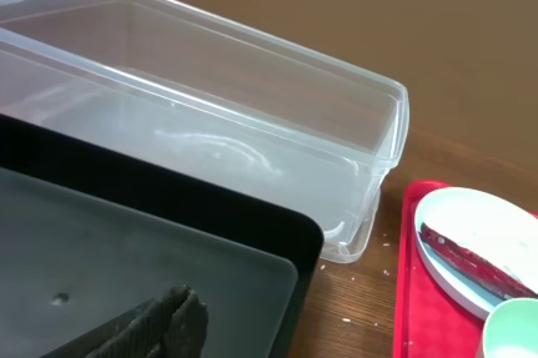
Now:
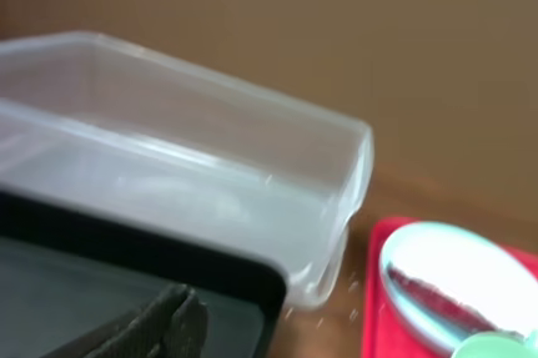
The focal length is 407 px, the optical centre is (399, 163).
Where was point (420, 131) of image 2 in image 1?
[455, 94]
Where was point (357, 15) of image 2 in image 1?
out of view
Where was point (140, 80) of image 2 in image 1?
[176, 30]
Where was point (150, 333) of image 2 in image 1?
on the gripper
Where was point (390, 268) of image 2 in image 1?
[423, 230]
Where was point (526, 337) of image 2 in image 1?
out of view
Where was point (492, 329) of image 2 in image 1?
[527, 295]
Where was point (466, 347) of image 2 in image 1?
[502, 310]
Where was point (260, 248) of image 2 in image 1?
[294, 203]
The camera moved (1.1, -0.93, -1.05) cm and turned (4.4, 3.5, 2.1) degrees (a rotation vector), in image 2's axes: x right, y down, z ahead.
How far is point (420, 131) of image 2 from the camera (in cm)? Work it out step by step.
Same point in image 1: (455, 94)
Lens distortion: small
Corrected for the turn = (455, 94) rotated by (-4.4, -3.5, -2.1) degrees = (427, 125)
Parallax in x = 427 - 420 = 7 px, too small to triangulate
Depth by eye: about 61.8 cm
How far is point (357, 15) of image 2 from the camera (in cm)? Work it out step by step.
Same point in image 1: out of view, so can't triangulate
Depth by eye: about 55.2 cm
